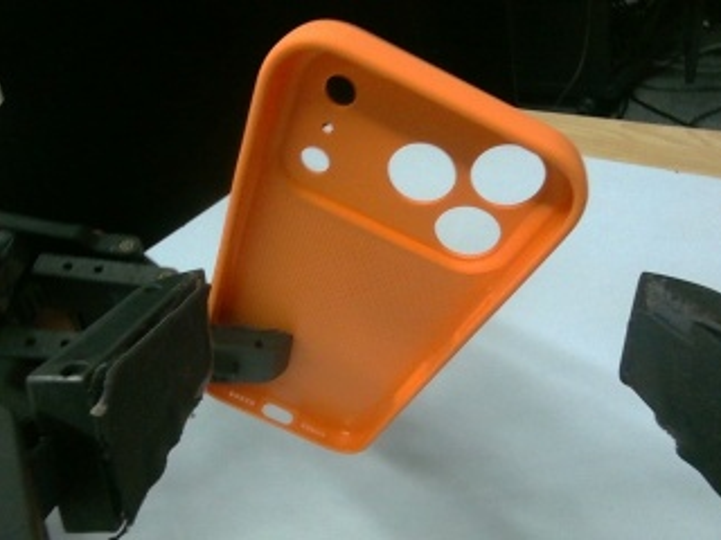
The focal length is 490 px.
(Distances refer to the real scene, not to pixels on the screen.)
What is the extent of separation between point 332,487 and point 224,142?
102.9 centimetres

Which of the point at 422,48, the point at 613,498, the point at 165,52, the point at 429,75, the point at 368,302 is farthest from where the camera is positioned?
the point at 422,48

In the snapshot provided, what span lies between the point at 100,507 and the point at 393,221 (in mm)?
92

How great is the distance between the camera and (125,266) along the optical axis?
178mm

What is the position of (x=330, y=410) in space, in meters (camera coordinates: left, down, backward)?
(0.012, 0.056, -0.195)

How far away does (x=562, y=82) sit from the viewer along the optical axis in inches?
60.32

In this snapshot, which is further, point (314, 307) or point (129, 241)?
point (129, 241)

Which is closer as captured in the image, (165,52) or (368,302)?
(368,302)

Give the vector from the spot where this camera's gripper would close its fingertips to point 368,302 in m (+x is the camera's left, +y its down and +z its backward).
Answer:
(0.008, 0.004, -0.039)

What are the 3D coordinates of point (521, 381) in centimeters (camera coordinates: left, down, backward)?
(-9.1, 6.3, -27.6)

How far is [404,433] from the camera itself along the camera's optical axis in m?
0.274

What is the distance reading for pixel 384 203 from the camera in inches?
5.12

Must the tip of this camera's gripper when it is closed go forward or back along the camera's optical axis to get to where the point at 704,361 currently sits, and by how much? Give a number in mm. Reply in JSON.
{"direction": "back", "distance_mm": 41}

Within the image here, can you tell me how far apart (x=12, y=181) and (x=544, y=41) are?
1412mm

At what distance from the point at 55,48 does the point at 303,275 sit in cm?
95.6

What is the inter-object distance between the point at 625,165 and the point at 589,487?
0.270 m

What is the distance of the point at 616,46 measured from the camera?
1487 mm

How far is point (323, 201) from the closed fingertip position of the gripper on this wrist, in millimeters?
38

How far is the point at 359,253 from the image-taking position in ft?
0.459

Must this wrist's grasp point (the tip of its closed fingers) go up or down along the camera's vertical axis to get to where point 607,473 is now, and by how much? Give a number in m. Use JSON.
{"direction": "down", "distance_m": 0.090}

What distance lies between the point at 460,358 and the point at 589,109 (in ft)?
5.096

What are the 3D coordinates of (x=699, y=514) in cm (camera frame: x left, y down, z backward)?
(-14.4, 10.4, -20.5)

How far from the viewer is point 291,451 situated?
11.36 inches

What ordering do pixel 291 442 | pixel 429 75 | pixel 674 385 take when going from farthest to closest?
pixel 291 442 → pixel 429 75 → pixel 674 385

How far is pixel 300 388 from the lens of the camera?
19.0 centimetres

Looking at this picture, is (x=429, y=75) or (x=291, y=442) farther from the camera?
(x=291, y=442)

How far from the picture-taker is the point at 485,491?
0.239 meters
